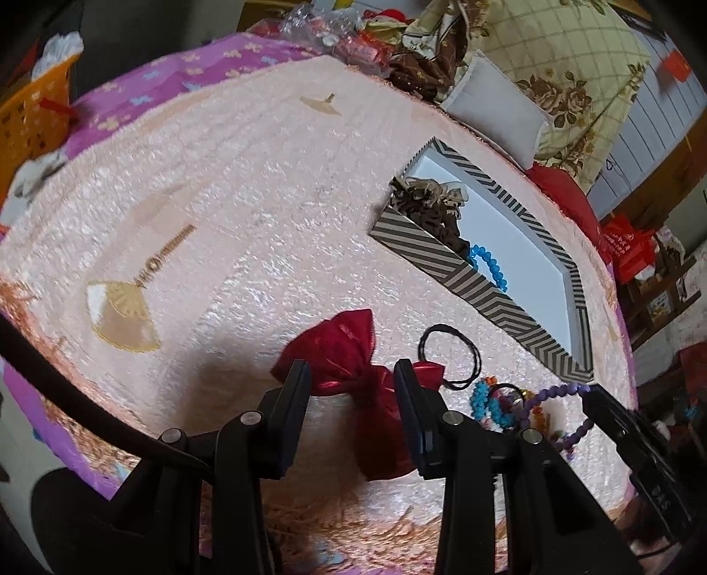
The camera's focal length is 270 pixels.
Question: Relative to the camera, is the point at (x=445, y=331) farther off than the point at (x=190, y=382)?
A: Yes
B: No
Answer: A: Yes

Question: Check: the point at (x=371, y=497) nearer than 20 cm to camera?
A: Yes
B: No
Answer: A: Yes

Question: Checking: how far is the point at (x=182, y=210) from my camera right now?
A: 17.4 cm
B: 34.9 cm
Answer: A: 17.4 cm

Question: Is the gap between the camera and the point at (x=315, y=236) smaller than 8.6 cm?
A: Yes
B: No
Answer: B: No

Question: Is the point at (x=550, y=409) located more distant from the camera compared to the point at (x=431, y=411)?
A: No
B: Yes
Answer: B: Yes

